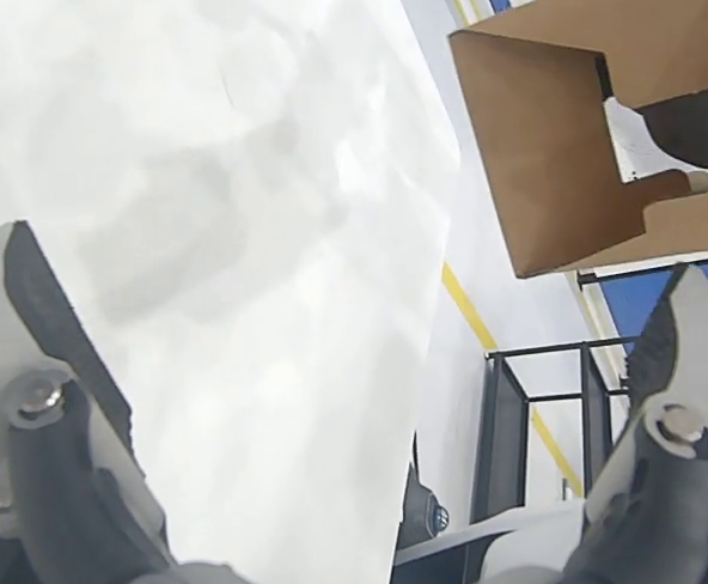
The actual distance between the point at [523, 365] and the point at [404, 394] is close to 2274 mm.
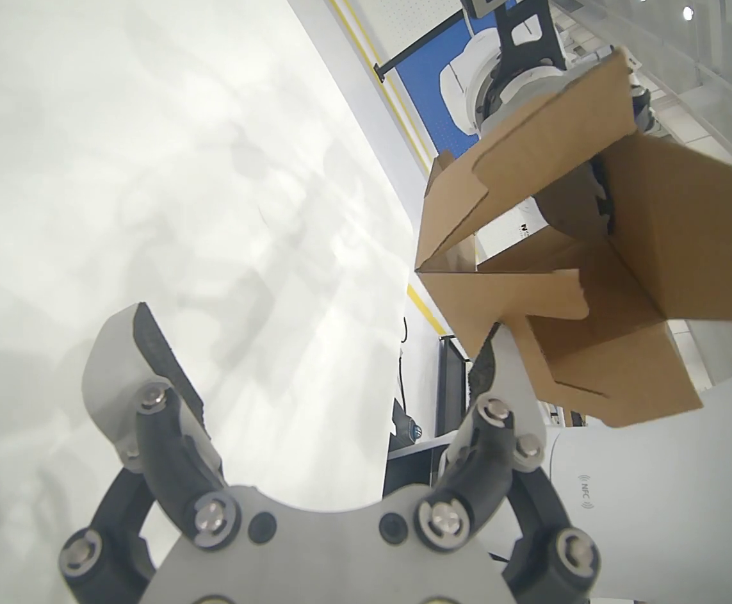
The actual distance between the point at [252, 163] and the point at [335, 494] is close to 332 mm.
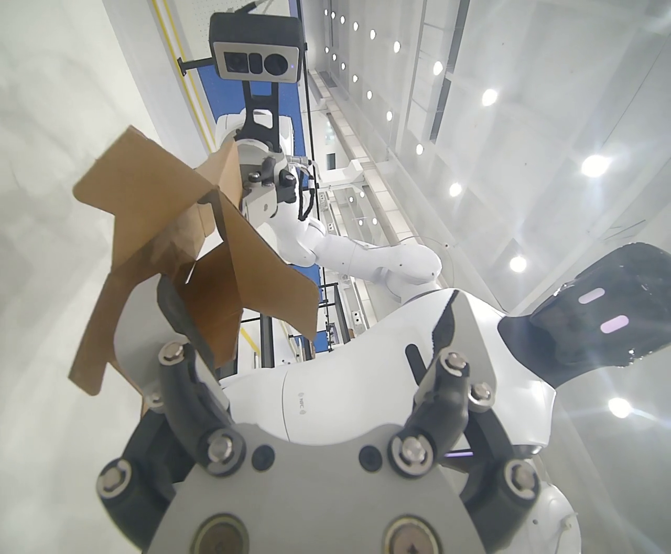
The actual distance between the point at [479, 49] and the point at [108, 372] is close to 5333 mm.
